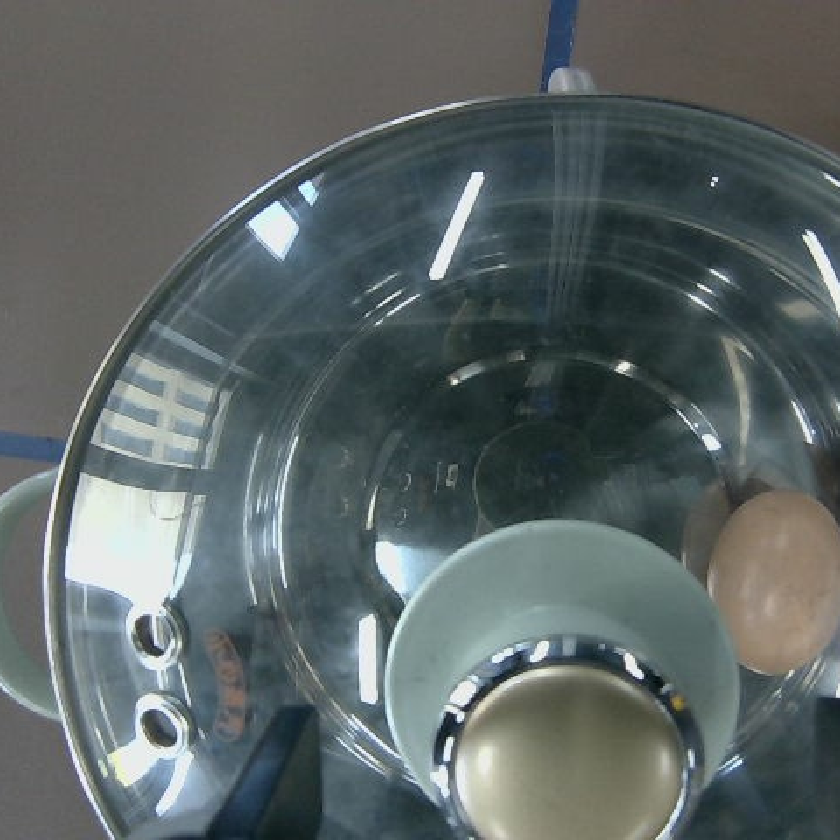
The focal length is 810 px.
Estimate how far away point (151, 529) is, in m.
0.199
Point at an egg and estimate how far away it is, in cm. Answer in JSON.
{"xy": [781, 552], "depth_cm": 24.4}
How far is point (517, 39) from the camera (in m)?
0.307
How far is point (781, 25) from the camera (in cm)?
30.3
